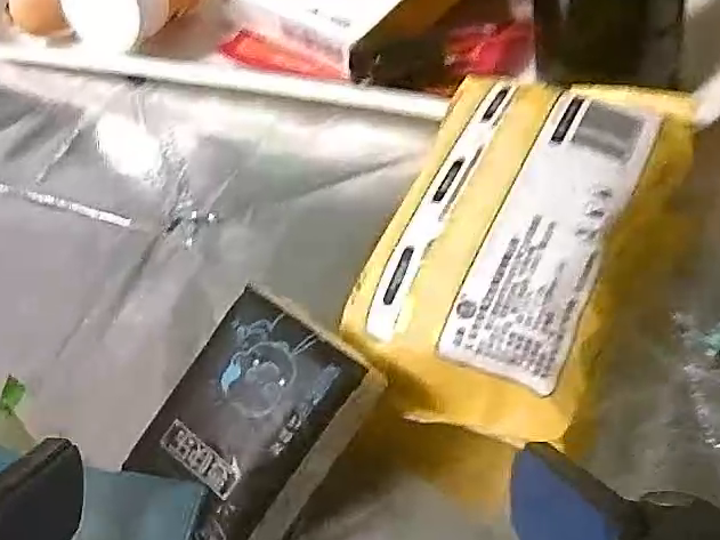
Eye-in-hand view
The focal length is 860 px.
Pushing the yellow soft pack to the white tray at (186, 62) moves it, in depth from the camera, farther
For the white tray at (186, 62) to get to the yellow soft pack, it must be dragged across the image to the right.
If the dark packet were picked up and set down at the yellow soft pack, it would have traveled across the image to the right.
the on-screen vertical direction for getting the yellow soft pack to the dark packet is down
